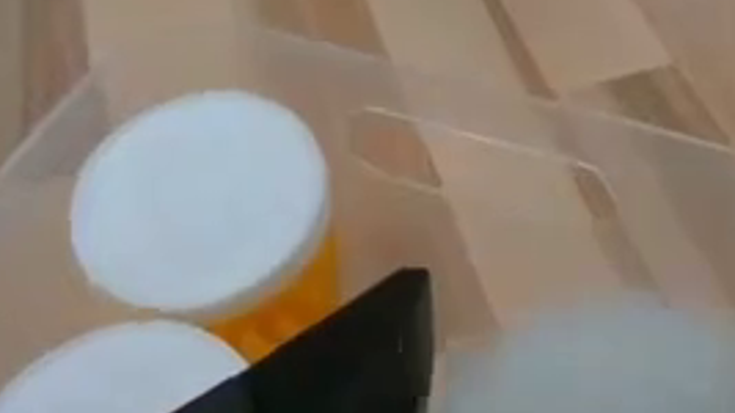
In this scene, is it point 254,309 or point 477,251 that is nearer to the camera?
point 254,309

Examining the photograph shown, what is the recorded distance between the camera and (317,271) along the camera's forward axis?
0.540ft

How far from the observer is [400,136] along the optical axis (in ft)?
0.884

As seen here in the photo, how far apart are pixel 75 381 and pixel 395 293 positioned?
6.5 cm

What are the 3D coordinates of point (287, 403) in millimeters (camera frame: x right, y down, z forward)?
(-6, 16, 75)

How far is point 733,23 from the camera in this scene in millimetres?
286

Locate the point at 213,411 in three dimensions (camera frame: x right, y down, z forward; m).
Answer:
(-0.012, 0.016, 0.074)

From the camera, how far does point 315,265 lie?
162mm

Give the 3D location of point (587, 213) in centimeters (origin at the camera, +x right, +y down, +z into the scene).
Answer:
(6.2, 0.2, 24.4)

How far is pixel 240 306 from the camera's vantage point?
0.152 m

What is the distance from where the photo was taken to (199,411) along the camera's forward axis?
0.075 m

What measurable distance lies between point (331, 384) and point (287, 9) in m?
0.247

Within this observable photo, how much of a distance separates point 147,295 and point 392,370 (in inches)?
2.83

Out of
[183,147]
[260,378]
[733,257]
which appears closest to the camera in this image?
[260,378]

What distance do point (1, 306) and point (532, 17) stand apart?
7.01 inches

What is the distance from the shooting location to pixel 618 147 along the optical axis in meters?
0.257

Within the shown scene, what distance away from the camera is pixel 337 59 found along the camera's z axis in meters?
0.293

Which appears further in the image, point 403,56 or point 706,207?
point 403,56

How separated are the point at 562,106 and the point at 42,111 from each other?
157mm

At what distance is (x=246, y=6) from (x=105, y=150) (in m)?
0.154

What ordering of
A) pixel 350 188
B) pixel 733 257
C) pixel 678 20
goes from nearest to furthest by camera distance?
pixel 733 257 < pixel 350 188 < pixel 678 20

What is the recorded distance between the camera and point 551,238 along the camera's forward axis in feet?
0.788

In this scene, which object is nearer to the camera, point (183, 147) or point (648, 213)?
point (183, 147)
